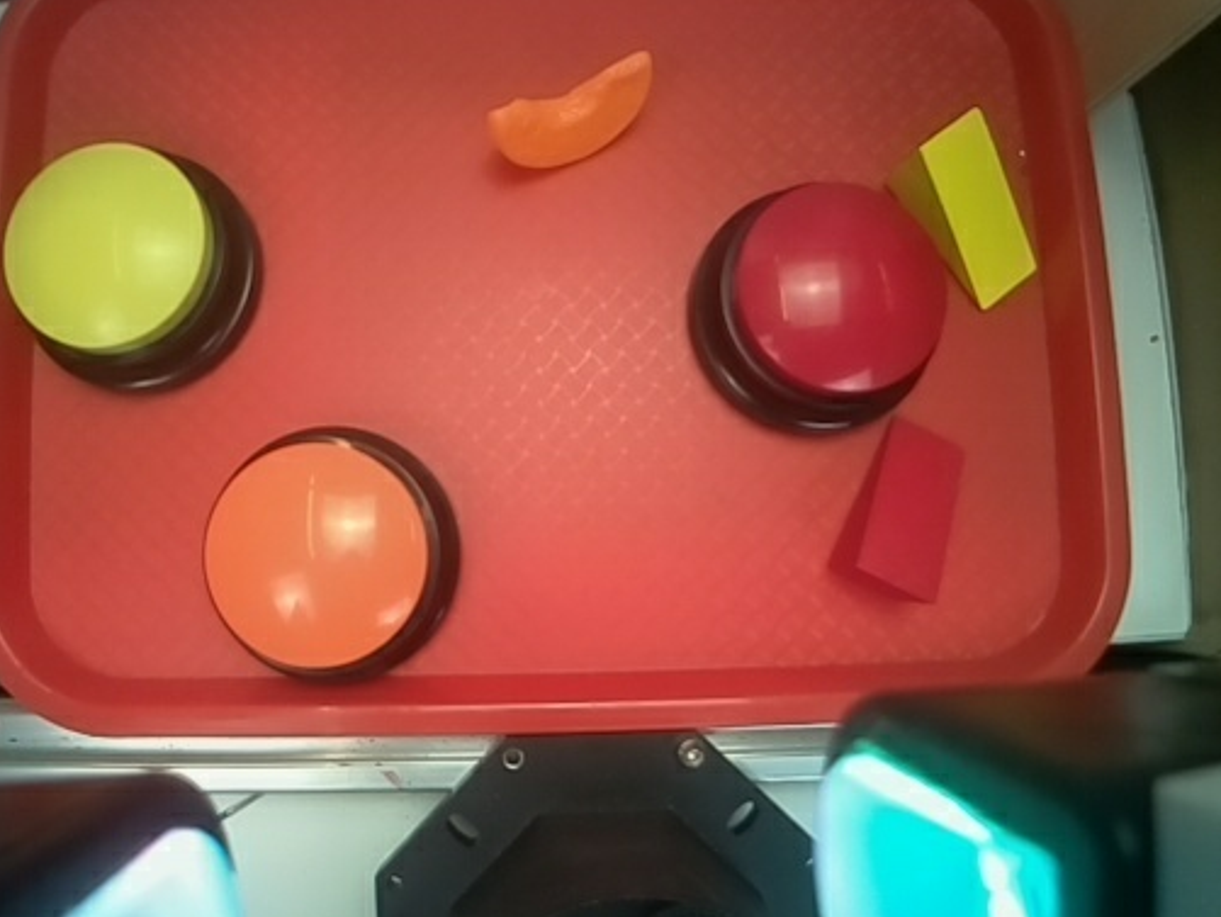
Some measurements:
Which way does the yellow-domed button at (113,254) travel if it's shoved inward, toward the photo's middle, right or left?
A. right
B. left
A

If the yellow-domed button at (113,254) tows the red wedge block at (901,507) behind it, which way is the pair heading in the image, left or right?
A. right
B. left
B

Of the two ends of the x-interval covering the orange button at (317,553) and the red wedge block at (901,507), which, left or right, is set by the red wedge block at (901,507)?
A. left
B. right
B

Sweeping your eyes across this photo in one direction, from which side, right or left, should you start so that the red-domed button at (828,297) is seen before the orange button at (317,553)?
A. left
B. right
B

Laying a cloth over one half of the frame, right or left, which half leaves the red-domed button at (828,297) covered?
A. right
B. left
A

